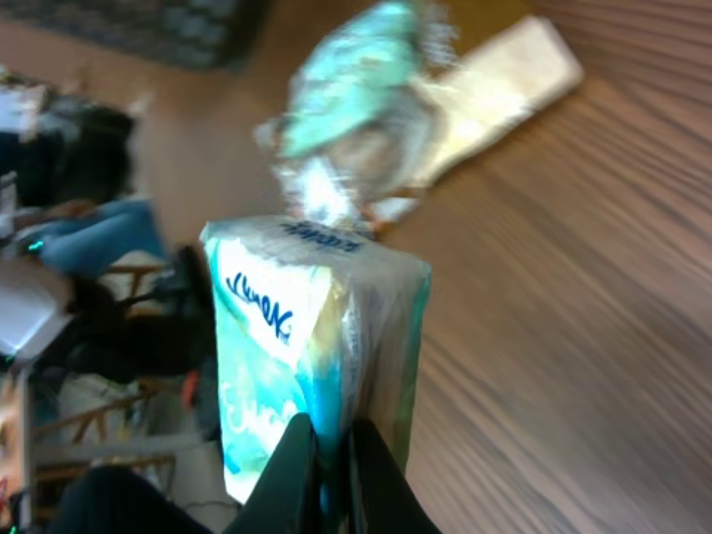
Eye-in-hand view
Find the depth of the point at (205, 282).
[A] 186 cm
[B] 124 cm
[C] 55 cm
[D] 82 cm

C

Find the depth of the point at (198, 310).
[A] 51 cm
[B] 25 cm

A

What depth does the camera see the point at (285, 74) at?
[A] 49 cm
[B] 70 cm

A

Compute the norm of the vector from the point at (198, 310) to the point at (583, 242).
[A] 27 cm
[B] 18 cm
[C] 13 cm
[D] 39 cm

D

Which is farther from the spot the photo was taken from, the point at (60, 66) or the point at (570, 57)?
[A] the point at (60, 66)
[B] the point at (570, 57)

A

Is the point at (583, 242) more than 40 cm from where the picture was taken?
[A] Yes
[B] No

B

Depth to the point at (570, 511), please.
[A] 23 cm
[B] 11 cm

A

